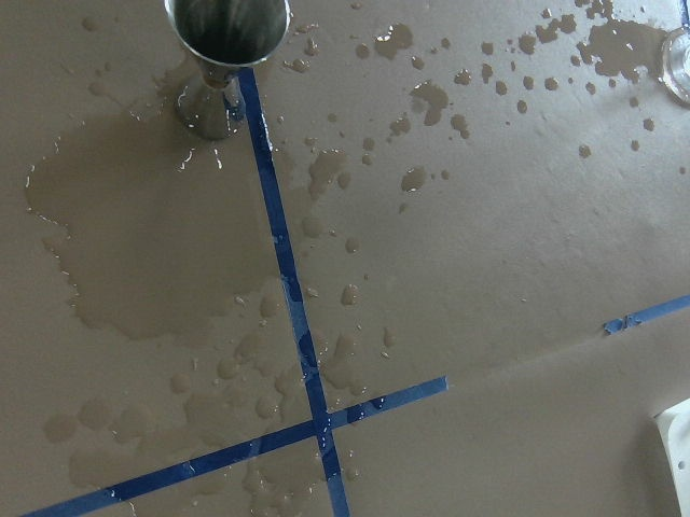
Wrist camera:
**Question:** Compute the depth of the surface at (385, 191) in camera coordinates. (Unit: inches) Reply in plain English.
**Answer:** The camera is separated from the surface at (385, 191) by 13.4 in.

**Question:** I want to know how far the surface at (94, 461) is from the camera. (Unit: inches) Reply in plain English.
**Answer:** From the viewpoint of this photo, the surface at (94, 461) is 10.9 in away.

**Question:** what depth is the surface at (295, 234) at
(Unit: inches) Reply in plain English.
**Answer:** The range from the camera to the surface at (295, 234) is 12.6 in.

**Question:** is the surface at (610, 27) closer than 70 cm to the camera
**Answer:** Yes.

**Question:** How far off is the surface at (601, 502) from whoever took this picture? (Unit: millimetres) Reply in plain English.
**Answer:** From where the picture was taken, the surface at (601, 502) is about 389 mm away.

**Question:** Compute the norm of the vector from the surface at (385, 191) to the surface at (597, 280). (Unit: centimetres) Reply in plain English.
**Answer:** distance from the surface at (385, 191) to the surface at (597, 280) is roughly 19.2 cm

